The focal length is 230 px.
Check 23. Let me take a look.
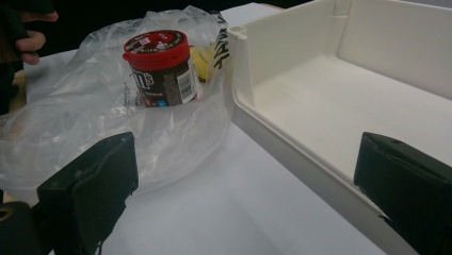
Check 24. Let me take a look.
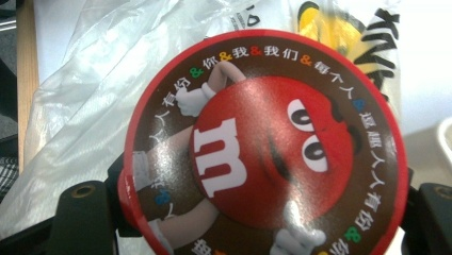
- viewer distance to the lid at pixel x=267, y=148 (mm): 47
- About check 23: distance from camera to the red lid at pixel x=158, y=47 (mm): 219
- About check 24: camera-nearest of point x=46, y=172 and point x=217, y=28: point x=46, y=172
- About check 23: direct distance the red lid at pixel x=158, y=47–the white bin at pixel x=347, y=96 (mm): 212
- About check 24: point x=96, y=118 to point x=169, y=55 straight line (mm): 60
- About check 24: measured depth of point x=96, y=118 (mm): 124
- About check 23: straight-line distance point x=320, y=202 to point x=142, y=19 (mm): 396
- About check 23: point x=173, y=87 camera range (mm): 239
